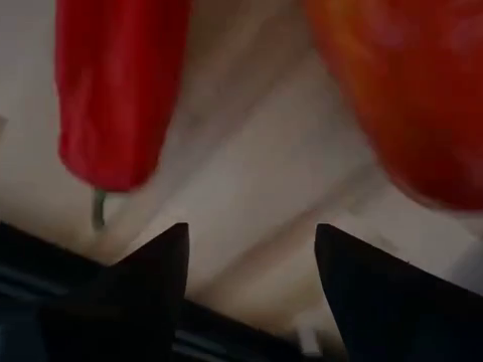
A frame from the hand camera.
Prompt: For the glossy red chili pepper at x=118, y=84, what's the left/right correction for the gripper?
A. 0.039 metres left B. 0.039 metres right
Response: A

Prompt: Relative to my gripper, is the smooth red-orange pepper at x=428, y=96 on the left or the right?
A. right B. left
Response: A

